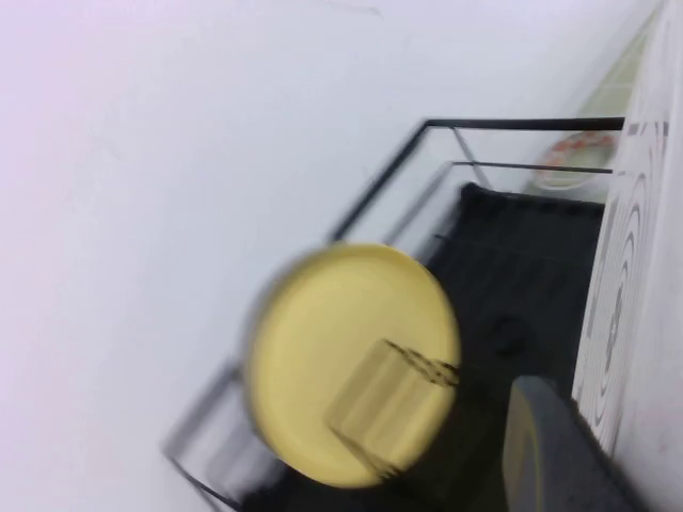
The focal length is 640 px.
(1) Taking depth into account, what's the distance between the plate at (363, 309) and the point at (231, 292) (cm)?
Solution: Straight line: 12.3 centimeters.
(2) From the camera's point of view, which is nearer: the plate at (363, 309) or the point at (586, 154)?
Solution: The plate at (363, 309).
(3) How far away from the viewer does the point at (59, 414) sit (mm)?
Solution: I'd estimate 508 millimeters.
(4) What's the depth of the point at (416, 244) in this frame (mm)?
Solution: Roughly 688 millimeters.
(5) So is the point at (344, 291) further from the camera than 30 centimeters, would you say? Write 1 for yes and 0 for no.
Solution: 1
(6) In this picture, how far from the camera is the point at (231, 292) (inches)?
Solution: That's 22.4 inches.
